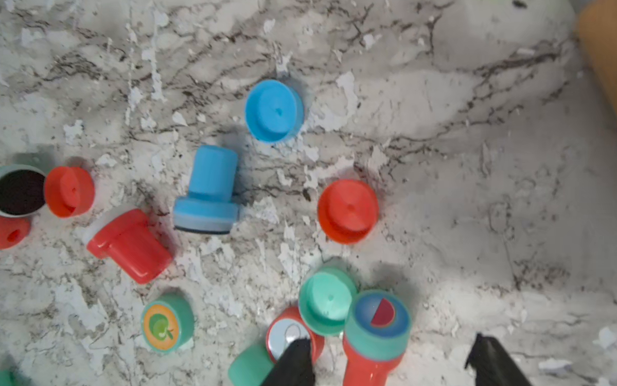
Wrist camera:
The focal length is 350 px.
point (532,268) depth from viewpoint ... 12.5 cm
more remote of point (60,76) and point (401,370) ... point (60,76)
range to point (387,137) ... 14.6 cm
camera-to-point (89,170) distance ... 22.5 cm
